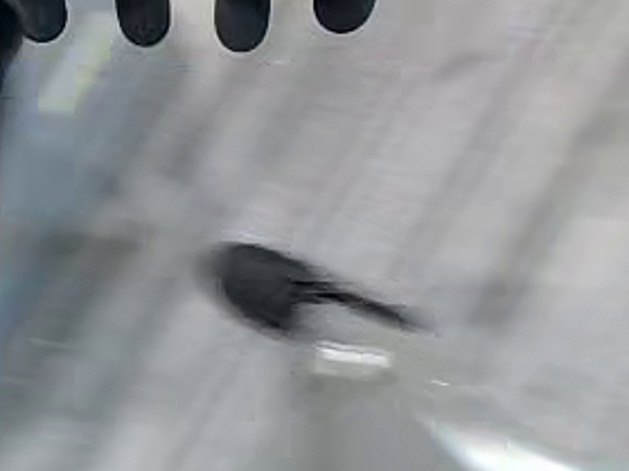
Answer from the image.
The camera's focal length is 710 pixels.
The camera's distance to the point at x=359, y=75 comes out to 61.9 cm.
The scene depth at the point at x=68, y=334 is 59.5 cm.
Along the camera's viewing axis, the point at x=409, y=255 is 59.6 cm out.
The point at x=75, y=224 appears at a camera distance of 53.4 cm.
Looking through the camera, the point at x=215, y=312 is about 59.3 cm away.
